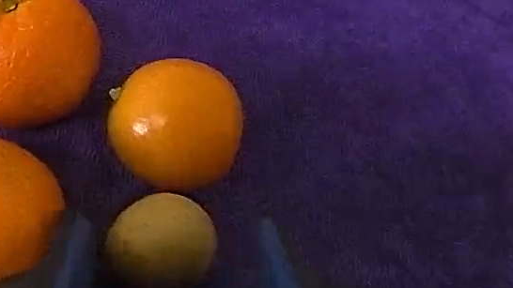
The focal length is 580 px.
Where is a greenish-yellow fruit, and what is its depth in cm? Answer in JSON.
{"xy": [160, 242], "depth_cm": 12.5}
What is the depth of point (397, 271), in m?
0.150
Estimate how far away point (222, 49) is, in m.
0.186
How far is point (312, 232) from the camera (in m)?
0.153
